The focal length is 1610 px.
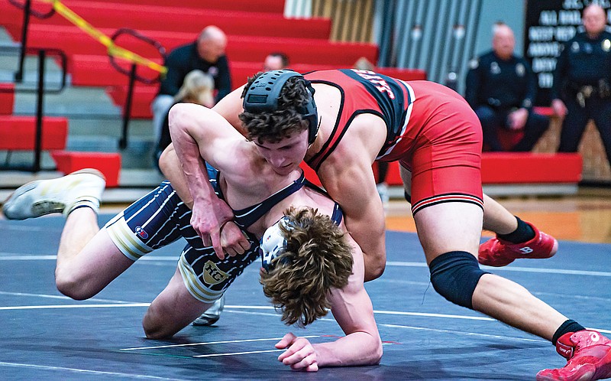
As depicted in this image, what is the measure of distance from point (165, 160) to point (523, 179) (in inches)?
376

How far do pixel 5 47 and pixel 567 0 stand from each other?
6039 millimetres

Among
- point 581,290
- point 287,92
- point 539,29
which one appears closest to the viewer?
point 287,92

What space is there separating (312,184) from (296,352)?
657 mm

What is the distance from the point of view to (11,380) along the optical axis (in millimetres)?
3796

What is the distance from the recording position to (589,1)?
15.3 metres

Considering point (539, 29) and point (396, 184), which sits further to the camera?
point (539, 29)

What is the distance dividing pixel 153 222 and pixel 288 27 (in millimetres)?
11393

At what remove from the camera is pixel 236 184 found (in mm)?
4276

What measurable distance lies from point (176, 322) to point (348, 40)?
12747mm

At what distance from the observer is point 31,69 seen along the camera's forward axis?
1337 cm

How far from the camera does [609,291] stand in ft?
20.8

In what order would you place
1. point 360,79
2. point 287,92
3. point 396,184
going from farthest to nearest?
1. point 396,184
2. point 360,79
3. point 287,92

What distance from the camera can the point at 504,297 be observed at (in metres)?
4.09

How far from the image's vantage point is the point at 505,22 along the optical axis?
16560 mm

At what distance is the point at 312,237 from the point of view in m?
3.82

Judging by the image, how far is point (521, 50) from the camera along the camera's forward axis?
16.4 meters

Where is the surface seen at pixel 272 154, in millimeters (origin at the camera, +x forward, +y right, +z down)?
(4051, -84, -91)

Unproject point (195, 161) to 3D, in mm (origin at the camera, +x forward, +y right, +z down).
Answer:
(4456, -305, -81)

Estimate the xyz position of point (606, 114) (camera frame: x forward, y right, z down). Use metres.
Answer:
(13.46, 2.52, -0.64)

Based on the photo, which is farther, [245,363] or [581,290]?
[581,290]

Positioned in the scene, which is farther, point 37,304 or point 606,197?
point 606,197

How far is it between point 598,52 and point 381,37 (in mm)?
3425
